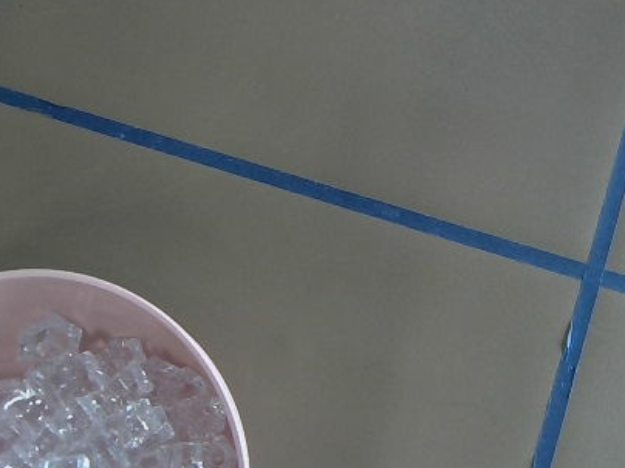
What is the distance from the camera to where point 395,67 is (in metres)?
0.426

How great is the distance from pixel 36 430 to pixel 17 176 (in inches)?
6.06

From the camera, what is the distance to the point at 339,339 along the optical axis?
0.411 metres

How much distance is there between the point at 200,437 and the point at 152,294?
0.309 feet

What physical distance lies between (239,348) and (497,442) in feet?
0.505

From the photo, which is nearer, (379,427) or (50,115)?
(379,427)

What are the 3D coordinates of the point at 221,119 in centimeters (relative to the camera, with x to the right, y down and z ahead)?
(-5.4, -6.9, 43.5)

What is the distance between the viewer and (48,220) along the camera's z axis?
44.0 centimetres

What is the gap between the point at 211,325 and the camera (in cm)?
42.1

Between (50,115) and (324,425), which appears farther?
(50,115)

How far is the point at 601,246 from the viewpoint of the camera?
39.8 centimetres

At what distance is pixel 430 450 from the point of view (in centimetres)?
39.8

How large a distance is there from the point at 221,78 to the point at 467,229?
0.572ft

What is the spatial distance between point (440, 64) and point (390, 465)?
0.234 metres

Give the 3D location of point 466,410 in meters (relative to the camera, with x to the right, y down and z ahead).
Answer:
(0.086, 0.098, 0.398)

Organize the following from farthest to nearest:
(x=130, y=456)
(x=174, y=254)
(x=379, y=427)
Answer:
(x=174, y=254) → (x=379, y=427) → (x=130, y=456)

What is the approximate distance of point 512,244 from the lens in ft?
1.328

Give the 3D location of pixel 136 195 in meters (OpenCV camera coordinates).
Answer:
(-0.104, -0.023, 0.436)

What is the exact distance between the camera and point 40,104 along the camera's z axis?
1.476ft

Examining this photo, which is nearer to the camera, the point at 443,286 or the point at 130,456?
the point at 130,456

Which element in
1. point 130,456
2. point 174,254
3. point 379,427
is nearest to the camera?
point 130,456

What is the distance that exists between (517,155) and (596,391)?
141 mm

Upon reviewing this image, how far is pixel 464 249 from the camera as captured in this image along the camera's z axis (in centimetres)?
40.8
